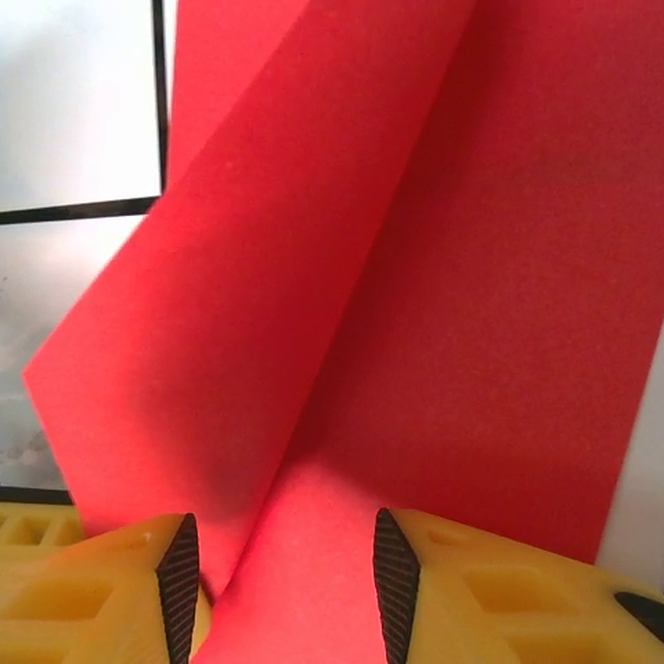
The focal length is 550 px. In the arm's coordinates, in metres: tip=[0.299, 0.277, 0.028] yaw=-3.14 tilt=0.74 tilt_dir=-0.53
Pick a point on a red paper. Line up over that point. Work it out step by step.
Red paper: at (479, 376)
Spot straight below the gripper: (331, 511)
Offset right in the picture ≈ 0.027 m
Offset up in the picture ≈ 0.029 m
Picture right, in the arm's axes = (cos(yaw), sin(yaw)) = (cos(-3.14), sin(-3.14)) = (-1.000, -0.002)
Picture up, in the arm's axes = (-sin(yaw), cos(yaw)) = (0.002, -1.000)
Move = offset right × picture right + offset up × picture up = 0.027 × (-1.000, -0.002) + 0.029 × (0.002, -1.000) = (-0.027, -0.029) m
New position = tip + move = (0.299, 0.277) + (-0.027, -0.029) = (0.272, 0.248) m
Length of the move = √((-0.027)² + (-0.029)²) = 0.040 m
Lined up before the move (within 0.02 m)? 0.040 ≥ 0.02, so no
